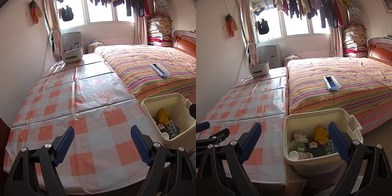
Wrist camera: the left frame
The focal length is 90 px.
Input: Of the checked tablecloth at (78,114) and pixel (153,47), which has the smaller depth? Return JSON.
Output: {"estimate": "checked tablecloth at (78,114)"}
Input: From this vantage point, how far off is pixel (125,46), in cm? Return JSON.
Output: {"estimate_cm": 116.2}
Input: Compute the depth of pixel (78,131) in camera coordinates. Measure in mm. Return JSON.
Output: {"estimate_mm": 241}
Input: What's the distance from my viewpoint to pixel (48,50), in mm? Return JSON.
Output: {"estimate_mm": 1237}
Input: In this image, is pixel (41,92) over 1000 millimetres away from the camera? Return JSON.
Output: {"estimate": false}
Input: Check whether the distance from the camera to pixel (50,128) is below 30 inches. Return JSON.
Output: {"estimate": true}
